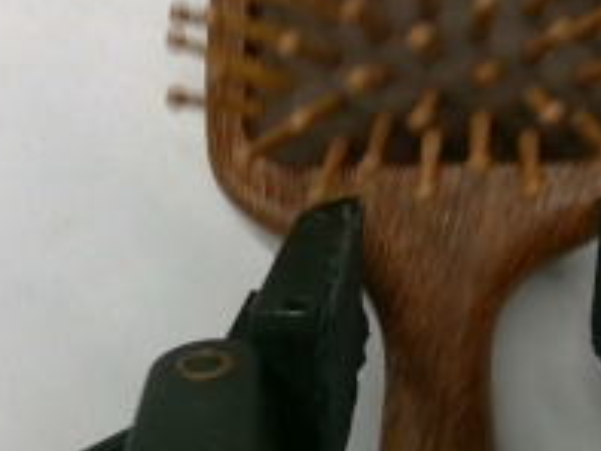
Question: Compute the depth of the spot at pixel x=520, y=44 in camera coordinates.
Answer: about 9.1 centimetres

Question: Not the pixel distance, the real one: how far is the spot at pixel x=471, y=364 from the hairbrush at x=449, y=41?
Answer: about 4.6 centimetres

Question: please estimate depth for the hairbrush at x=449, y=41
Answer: about 9.3 centimetres

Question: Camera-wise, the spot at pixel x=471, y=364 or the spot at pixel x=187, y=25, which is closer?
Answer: the spot at pixel x=471, y=364

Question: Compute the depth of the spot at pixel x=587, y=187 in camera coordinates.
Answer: about 8.9 centimetres

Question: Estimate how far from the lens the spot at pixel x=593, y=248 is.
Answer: about 11.4 centimetres

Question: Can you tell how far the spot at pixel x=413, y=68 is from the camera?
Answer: about 9.5 centimetres

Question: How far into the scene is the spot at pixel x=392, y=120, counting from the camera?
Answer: about 9.6 centimetres

